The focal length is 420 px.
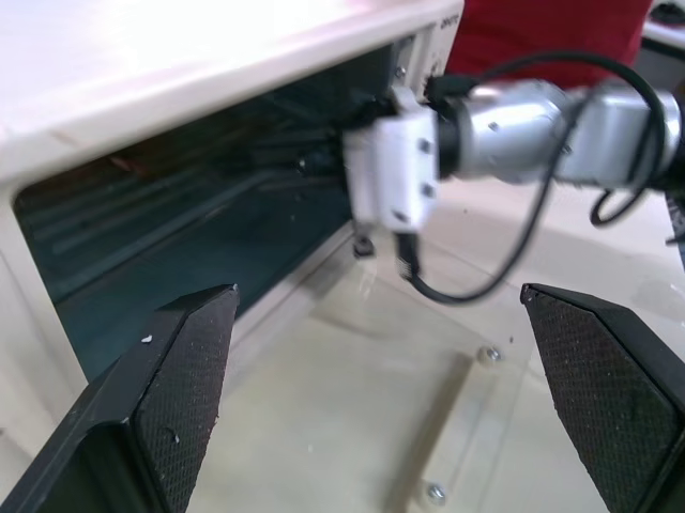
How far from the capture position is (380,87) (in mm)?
269

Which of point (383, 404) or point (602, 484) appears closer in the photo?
point (602, 484)

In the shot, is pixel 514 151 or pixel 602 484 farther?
pixel 514 151

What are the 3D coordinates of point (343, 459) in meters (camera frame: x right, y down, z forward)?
(0.000, 0.109, 0.227)

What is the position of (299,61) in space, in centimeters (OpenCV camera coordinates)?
(-1.5, -7.0, 15.0)

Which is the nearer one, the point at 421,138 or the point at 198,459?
the point at 198,459

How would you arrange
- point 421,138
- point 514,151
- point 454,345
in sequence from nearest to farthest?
1. point 421,138
2. point 514,151
3. point 454,345

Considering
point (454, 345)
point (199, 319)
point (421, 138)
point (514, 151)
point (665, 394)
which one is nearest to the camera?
point (665, 394)

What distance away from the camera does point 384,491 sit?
0.219 metres

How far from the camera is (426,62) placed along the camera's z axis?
265 millimetres

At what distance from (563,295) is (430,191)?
10.3cm

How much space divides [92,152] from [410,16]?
0.182m

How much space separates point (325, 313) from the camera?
0.298 metres

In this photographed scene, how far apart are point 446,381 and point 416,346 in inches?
1.19

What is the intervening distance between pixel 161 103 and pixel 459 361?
0.244 m

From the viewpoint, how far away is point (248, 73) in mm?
133

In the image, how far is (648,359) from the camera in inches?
2.59

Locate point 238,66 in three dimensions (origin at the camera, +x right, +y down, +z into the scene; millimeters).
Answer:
(-33, -60, 132)

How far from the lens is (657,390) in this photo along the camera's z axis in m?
0.061

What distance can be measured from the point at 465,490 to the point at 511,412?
0.063 metres

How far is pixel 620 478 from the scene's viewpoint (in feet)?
0.220

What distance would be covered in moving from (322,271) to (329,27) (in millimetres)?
159

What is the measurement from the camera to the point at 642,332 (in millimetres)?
72
